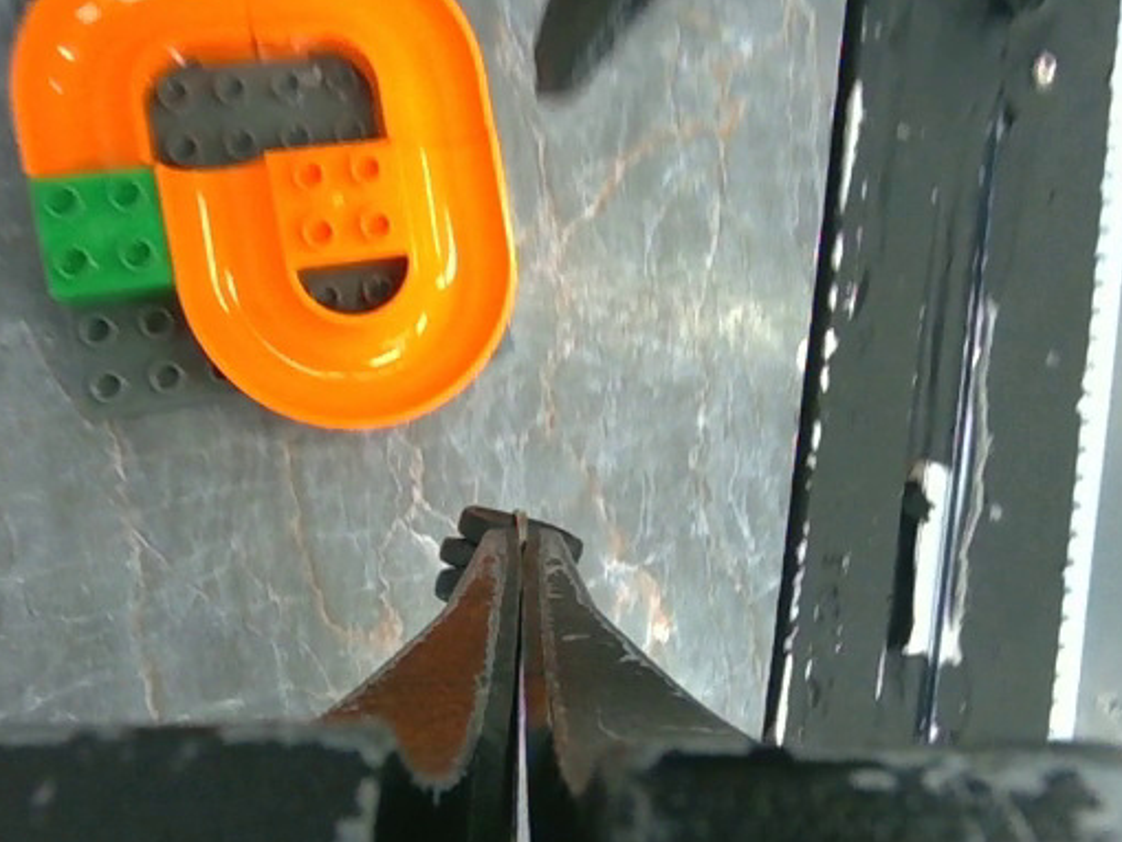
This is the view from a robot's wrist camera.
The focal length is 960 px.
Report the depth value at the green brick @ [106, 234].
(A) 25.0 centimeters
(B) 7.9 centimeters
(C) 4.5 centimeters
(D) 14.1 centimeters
A
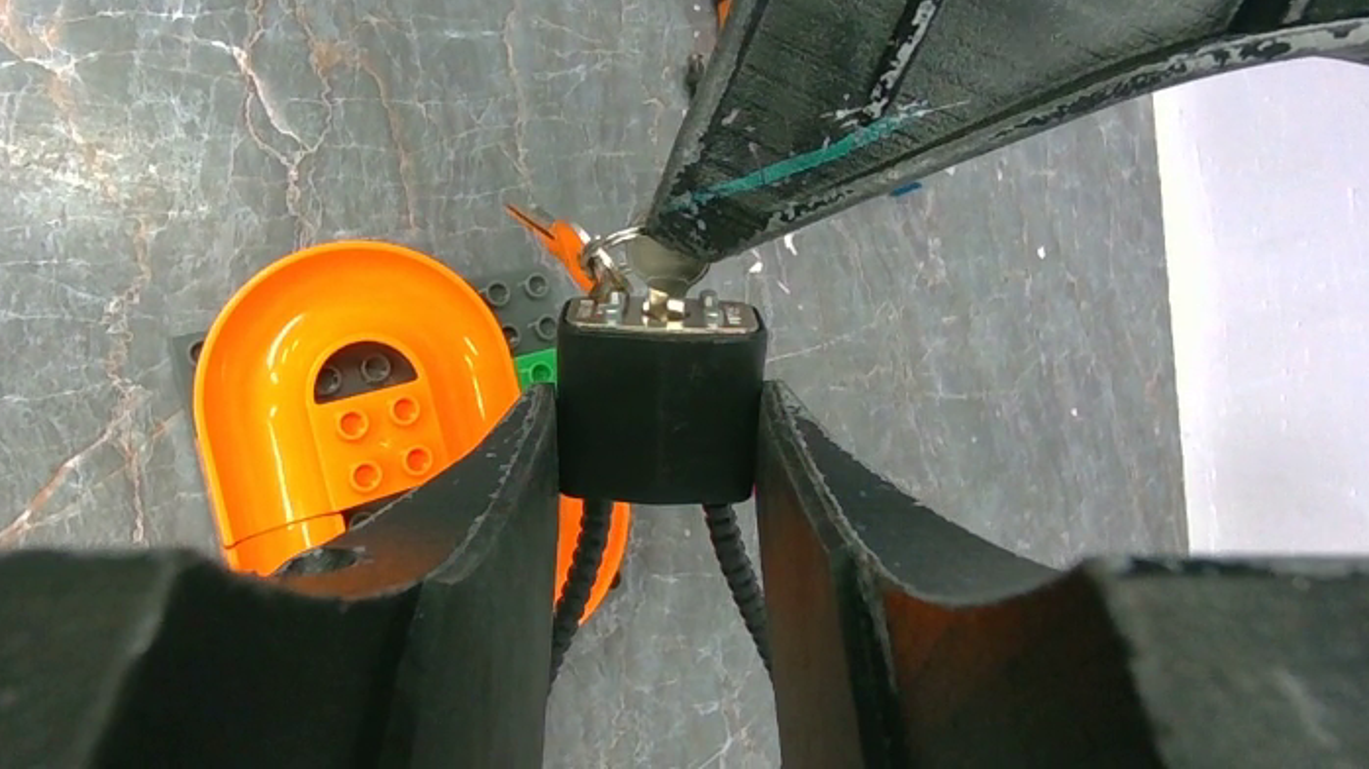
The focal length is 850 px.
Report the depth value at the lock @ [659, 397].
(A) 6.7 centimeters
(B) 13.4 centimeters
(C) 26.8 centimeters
B
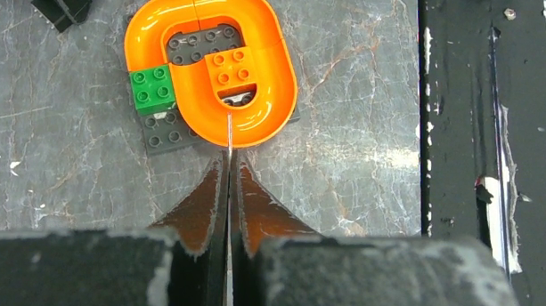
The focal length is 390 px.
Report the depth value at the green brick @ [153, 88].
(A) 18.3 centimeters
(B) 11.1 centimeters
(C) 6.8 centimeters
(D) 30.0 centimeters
D
